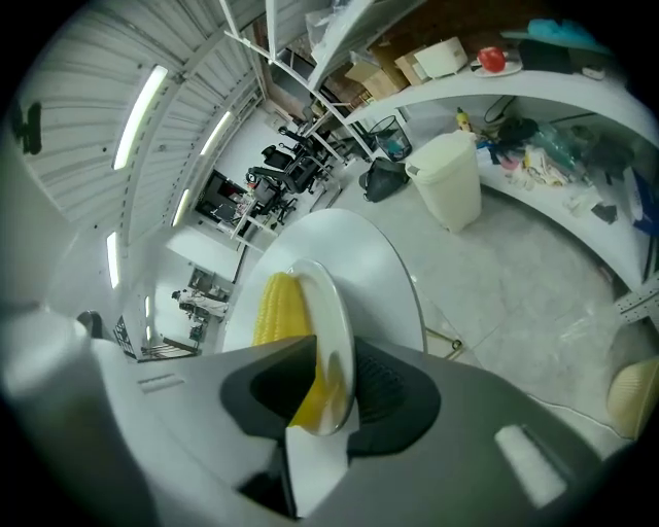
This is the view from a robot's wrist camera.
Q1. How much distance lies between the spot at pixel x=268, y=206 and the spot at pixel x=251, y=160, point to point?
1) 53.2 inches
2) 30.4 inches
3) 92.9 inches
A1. 3) 92.9 inches

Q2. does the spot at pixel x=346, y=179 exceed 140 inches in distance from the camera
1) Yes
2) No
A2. 2) No

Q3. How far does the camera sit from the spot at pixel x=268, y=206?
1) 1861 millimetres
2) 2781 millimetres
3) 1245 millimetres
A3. 2) 2781 millimetres

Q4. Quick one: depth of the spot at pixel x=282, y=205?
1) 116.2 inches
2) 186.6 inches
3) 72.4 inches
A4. 1) 116.2 inches

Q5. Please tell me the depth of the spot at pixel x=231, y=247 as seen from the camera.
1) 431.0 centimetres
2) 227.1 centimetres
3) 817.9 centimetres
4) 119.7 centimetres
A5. 1) 431.0 centimetres

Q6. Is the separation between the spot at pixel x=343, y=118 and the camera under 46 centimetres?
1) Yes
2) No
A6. 2) No

